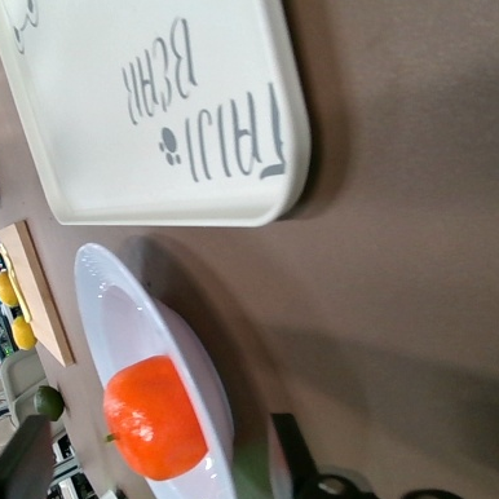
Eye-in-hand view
Prompt: The orange at (157, 435) — how far ahead of the fingertips along the approach axis?
Response: About 10.2 centimetres.

Prompt: The plate at (128, 327) — how far ahead of the fingertips along the approach axis?
Response: About 20.3 centimetres.

Prompt: For the orange at (157, 435), what's the left/right correction for the gripper?
Response: Left: 0.8 centimetres.

Prompt: Verify: TCP axis passes within 2 centimetres of the plate at (128, 327).
Response: No.

